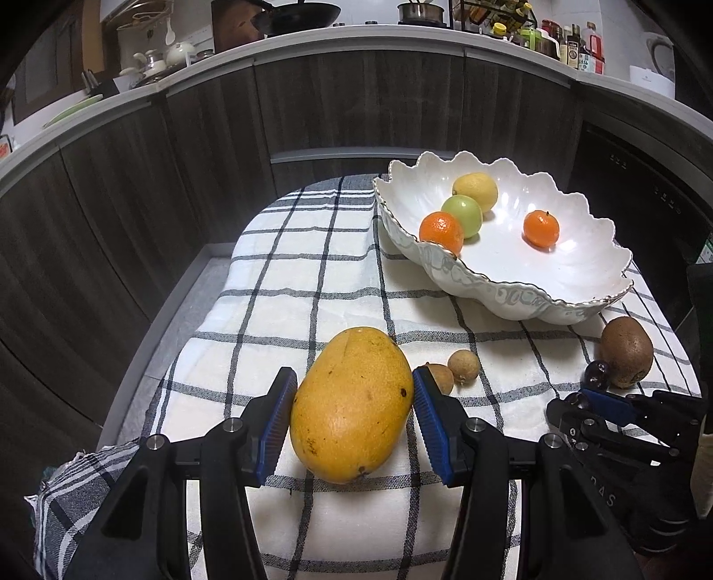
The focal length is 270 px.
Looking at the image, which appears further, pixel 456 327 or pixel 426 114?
pixel 426 114

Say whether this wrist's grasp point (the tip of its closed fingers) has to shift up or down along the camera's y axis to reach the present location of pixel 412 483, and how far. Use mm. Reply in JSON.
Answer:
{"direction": "down", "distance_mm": 69}

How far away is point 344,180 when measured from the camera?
1.375 ft

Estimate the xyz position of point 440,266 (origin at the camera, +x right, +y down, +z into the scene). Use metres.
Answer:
(0.058, -0.025, 0.175)

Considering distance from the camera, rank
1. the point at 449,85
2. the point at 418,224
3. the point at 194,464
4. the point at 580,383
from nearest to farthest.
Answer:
the point at 194,464
the point at 580,383
the point at 418,224
the point at 449,85

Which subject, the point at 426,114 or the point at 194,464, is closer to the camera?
the point at 194,464

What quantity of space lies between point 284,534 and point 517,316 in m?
0.205

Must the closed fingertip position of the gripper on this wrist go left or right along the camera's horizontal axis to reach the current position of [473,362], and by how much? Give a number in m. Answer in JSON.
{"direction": "right", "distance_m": 0.080}

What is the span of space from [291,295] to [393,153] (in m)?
0.672

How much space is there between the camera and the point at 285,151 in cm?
74.7

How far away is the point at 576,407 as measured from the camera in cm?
12.1

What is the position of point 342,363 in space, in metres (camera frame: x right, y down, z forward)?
(-0.004, 0.024, 0.109)

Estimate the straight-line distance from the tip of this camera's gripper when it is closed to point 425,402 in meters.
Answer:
0.047

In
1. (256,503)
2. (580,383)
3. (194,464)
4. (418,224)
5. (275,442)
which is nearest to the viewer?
(194,464)

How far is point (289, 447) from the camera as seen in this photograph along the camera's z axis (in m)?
0.150

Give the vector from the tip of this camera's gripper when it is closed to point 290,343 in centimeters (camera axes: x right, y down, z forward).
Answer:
(-4.8, -0.4, 7.5)

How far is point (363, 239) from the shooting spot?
297mm

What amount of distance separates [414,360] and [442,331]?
3.5 cm

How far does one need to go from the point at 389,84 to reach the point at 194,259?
958 mm

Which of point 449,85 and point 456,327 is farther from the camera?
point 449,85

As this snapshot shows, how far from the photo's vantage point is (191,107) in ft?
1.979

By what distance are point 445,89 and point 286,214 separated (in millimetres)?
614

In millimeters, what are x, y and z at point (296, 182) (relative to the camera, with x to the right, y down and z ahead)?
(-187, -398, 823)

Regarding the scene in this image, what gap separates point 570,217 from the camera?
0.845 feet

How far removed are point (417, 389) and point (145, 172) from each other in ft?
3.227

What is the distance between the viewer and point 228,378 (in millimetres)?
185

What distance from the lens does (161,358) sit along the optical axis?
76.0 cm
